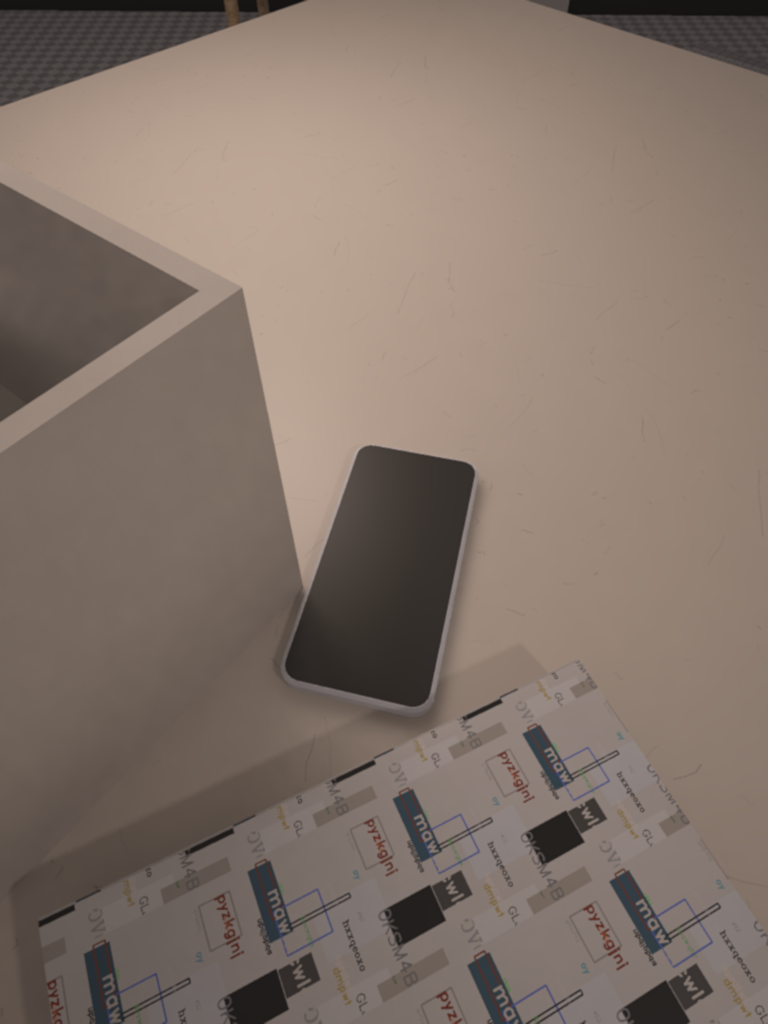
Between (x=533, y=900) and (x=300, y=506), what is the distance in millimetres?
208

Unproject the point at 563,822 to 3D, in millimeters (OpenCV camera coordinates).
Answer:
(63, 108, 232)

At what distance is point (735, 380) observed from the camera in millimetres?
406

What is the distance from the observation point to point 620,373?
0.410m

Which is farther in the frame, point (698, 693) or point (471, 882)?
point (698, 693)

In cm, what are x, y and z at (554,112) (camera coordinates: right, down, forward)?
(15.8, -37.0, 61.5)

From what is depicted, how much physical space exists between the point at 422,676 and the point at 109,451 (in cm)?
16.8

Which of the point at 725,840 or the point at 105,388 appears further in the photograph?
the point at 725,840

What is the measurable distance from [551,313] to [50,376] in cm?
30.7

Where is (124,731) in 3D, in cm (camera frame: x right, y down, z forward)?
(-9.9, 8.4, 25.4)

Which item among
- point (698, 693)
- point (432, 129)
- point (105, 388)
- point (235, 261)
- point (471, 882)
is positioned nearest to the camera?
point (105, 388)

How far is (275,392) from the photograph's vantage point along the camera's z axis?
401mm

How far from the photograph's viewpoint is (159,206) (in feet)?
1.714

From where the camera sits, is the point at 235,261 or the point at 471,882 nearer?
the point at 471,882

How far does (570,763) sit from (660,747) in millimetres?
59

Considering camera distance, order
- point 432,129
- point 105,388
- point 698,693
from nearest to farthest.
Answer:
point 105,388 < point 698,693 < point 432,129

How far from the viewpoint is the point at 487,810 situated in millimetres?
234

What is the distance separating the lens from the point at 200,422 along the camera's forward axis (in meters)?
0.199

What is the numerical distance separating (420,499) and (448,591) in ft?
0.181

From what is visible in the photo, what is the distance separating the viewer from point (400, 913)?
21.6cm

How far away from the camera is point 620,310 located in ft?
1.463

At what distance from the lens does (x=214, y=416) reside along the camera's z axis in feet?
0.665

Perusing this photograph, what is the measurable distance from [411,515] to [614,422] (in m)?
0.140
